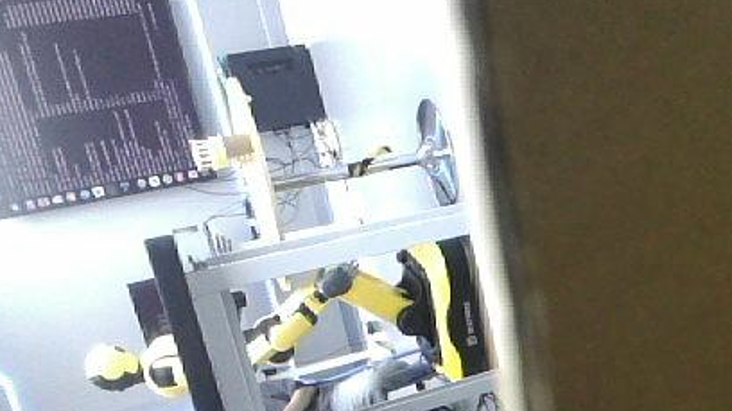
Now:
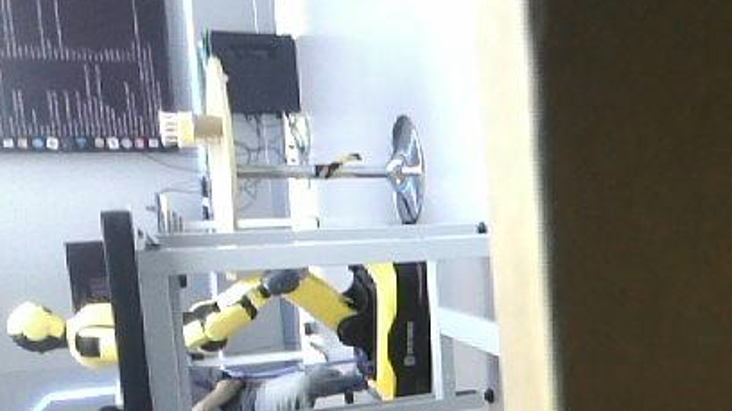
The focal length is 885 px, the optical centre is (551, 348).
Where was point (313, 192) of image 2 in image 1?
[351, 193]
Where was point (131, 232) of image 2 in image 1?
[178, 256]
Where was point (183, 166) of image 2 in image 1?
[225, 191]
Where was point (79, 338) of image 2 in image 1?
[154, 370]
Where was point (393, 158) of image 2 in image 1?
[422, 144]
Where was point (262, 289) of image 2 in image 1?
[318, 294]
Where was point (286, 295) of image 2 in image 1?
[342, 296]
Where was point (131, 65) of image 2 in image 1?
[158, 103]
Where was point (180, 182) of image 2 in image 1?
[224, 207]
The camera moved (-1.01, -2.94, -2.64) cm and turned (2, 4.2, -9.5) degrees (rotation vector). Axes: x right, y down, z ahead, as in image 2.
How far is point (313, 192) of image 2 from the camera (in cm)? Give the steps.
In image 1: (351, 193)
Lens distortion: small
Corrected for the turn = (351, 193) rotated by (-2, -4.2, 9.5) degrees = (310, 185)
Shift in y = 185 - 192 = -7 px, too small to triangulate
Depth by eye ≈ 499.6 cm
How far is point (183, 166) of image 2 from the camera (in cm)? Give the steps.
In image 1: (225, 191)
Lens distortion: small
Corrected for the turn = (225, 191) rotated by (-2, -4.2, 9.5) degrees = (181, 160)
Shift in y = 160 - 166 = -6 px, too small to triangulate
Depth by eye ≈ 575.1 cm
